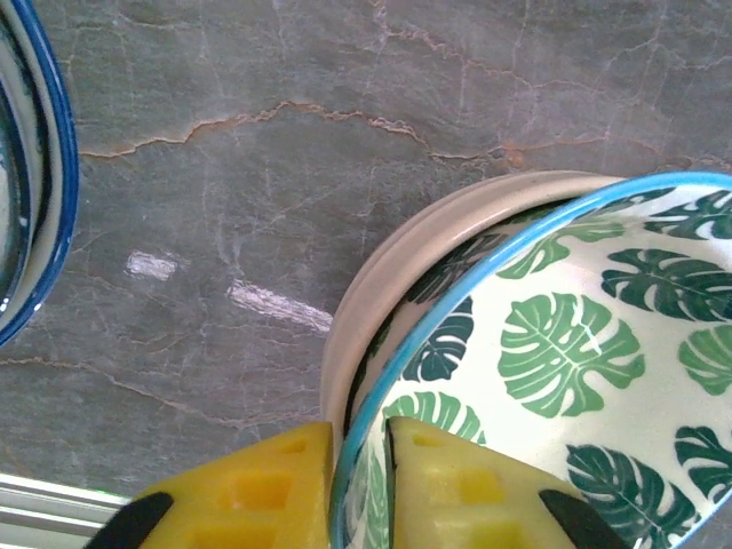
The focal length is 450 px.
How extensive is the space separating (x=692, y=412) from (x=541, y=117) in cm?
10.0

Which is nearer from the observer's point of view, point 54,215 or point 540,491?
point 540,491

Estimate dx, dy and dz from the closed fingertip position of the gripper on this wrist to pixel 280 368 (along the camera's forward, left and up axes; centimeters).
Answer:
(8.0, 3.2, -0.1)

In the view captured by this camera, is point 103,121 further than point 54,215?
Yes

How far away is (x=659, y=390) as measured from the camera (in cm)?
13.1

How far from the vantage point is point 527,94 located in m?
0.146

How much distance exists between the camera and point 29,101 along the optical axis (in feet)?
0.263

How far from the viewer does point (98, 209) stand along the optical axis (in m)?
0.143

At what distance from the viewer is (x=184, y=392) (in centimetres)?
17.2

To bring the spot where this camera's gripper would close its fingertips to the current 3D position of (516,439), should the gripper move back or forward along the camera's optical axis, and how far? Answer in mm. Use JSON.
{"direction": "forward", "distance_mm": 48}

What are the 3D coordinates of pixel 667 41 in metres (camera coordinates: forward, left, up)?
(0.146, -0.100, 0.076)

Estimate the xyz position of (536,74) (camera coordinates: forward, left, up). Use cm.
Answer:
(14.4, -5.7, 6.5)

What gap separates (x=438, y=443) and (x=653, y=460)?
0.091 m

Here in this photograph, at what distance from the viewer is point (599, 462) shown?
0.137 meters

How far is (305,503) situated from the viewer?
0.200ft

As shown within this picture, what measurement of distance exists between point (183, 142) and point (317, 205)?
46mm

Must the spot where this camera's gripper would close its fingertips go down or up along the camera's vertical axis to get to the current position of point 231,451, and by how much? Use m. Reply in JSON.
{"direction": "down", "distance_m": 0.038}

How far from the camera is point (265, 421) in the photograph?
18.2cm

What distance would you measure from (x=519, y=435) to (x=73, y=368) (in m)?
0.157

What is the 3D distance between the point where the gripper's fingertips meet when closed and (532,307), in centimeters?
6.6

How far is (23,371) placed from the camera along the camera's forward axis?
160 millimetres

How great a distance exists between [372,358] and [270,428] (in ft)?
0.392

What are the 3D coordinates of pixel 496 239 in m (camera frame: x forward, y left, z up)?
(0.078, -0.024, 0.006)

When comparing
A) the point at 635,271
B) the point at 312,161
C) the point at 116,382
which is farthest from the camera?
the point at 116,382

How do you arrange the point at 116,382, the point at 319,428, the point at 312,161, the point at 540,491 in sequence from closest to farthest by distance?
the point at 540,491 < the point at 319,428 < the point at 312,161 < the point at 116,382

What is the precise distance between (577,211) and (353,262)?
96 millimetres

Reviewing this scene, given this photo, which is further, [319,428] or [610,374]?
[610,374]
